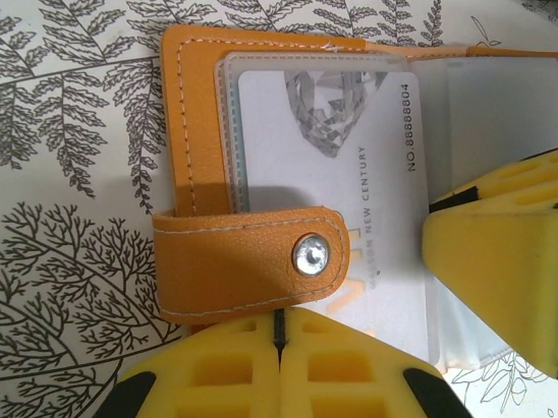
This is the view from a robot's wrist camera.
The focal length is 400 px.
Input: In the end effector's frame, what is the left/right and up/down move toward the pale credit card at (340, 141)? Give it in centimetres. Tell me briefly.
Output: Move 1.6 centimetres to the right and 3.6 centimetres up.
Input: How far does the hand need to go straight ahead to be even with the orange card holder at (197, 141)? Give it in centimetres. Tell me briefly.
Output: That'd be 1.6 centimetres.
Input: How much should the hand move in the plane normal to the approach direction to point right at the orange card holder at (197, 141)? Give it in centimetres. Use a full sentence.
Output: Move the gripper 1.9 centimetres to the left and 4.1 centimetres up.
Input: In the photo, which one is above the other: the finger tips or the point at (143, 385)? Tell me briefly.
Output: The finger tips appear above the point at (143, 385) in the photo.
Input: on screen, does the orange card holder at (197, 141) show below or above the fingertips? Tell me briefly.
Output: In the photo, the orange card holder at (197, 141) is above the fingertips.
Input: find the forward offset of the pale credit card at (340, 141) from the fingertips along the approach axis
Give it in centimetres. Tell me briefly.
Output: 2.9 centimetres from the fingertips.
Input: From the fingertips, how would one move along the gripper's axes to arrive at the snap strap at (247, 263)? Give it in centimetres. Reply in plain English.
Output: 0.7 centimetres to the left, 2.1 centimetres up and 0.2 centimetres back, relative to the hand.
